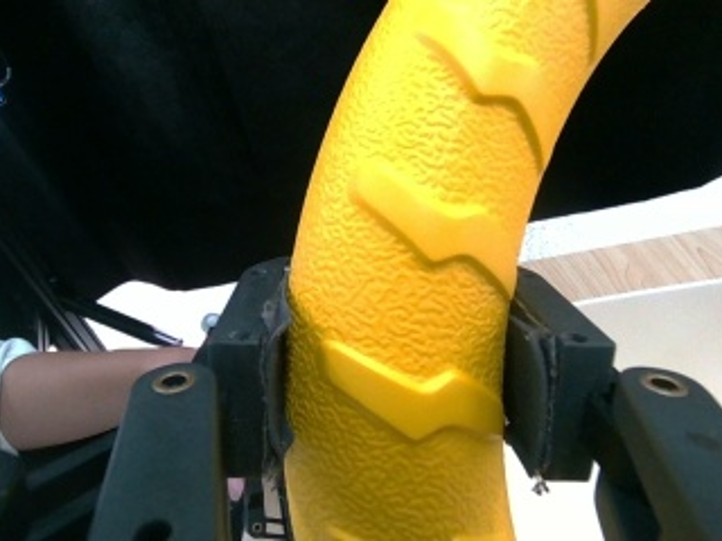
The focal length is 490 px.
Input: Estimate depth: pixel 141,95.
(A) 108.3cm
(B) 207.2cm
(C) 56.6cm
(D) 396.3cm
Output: (A) 108.3cm
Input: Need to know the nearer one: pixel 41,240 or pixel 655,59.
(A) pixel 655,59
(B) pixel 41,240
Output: (A) pixel 655,59
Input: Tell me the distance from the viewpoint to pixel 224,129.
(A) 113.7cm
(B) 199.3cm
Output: (A) 113.7cm
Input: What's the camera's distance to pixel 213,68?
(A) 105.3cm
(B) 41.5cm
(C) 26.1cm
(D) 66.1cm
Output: (A) 105.3cm
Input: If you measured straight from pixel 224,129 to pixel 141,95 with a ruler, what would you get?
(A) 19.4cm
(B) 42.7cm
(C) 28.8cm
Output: (A) 19.4cm
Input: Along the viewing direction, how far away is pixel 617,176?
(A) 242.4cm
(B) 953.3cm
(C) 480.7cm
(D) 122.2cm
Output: (D) 122.2cm
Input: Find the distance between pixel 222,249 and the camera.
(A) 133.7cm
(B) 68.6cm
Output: (A) 133.7cm
